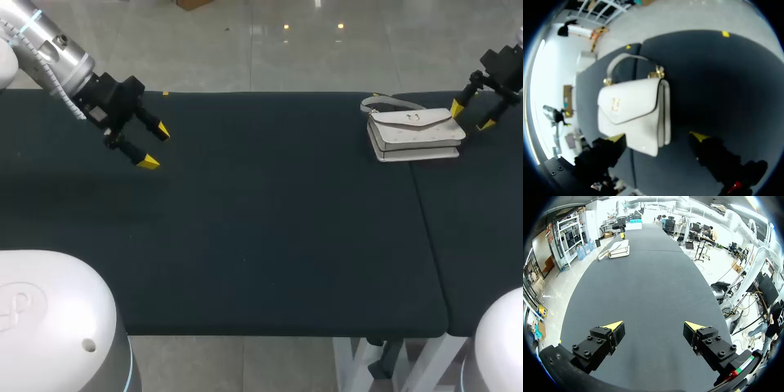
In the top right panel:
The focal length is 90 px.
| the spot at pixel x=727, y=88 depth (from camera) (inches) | 5 |
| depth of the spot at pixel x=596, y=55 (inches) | 77 |
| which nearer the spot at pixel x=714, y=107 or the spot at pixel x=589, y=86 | spot at pixel x=714, y=107 |
